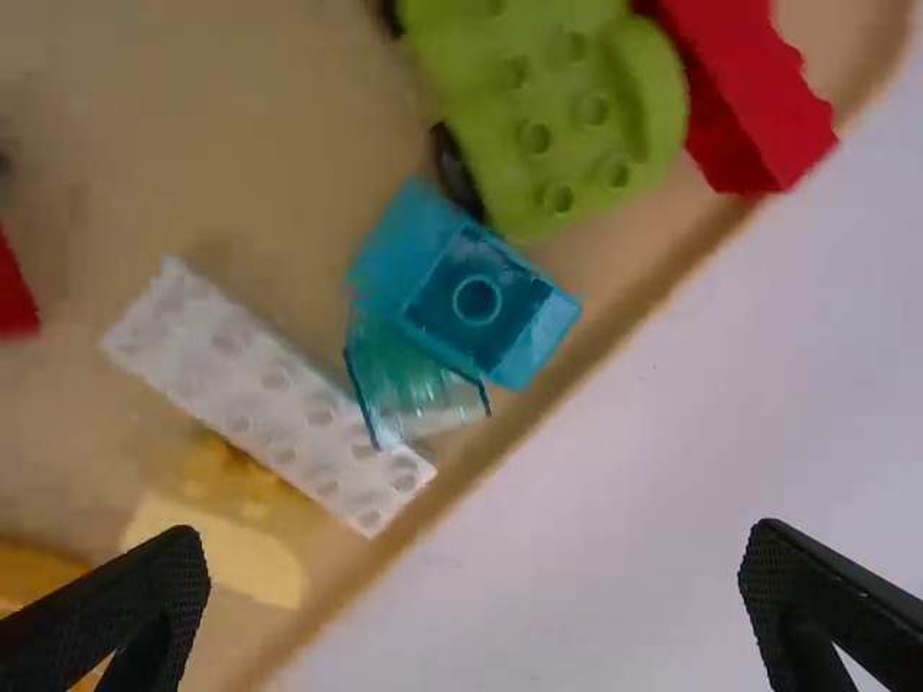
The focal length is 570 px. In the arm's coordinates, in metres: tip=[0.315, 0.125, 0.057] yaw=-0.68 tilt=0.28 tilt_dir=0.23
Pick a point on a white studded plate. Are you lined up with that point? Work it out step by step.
White studded plate: pixel (196, 346)
Spot straight below the gripper: (436, 424)
Error right in the picture ~ -0.065 m
Error up in the picture ~ 0.021 m
Picture right, in the arm's axes = (cos(yaw), sin(yaw)) = (cos(-0.68), sin(-0.68)) = (0.778, -0.629)
Picture up, in the arm's axes = (-sin(yaw), cos(yaw)) = (0.629, 0.778)
Move = error right * picture right + error up * picture up = -0.065 * (0.778, -0.629) + 0.021 * (0.629, 0.778) = (-0.037, 0.057) m
New position = tip + move = (0.315, 0.125) + (-0.037, 0.057) = (0.278, 0.182) m
Distance to move = sqrt((-0.037)**2 + 0.057**2) = 0.068 m
Lined up (within 0.02 m)? 0.068 >= 0.02, so no
